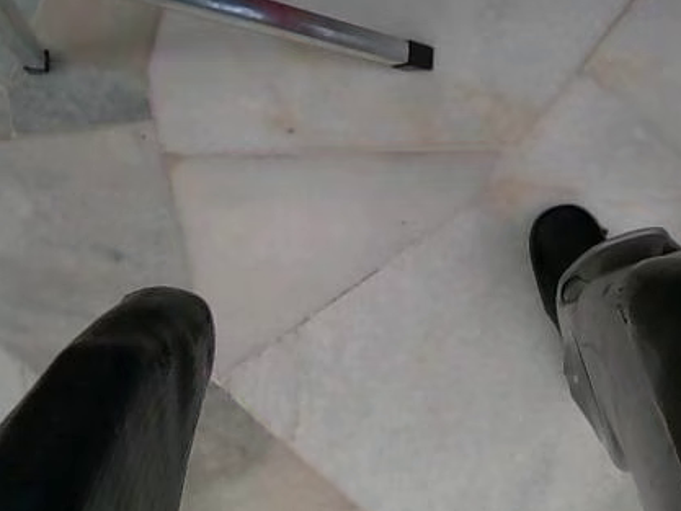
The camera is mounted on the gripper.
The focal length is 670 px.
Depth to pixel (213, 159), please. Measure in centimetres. 67.9
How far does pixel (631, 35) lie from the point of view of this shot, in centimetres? 58.4
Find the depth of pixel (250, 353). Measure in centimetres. 68.5
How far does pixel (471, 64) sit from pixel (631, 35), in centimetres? 14.4
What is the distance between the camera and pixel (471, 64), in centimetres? 61.5
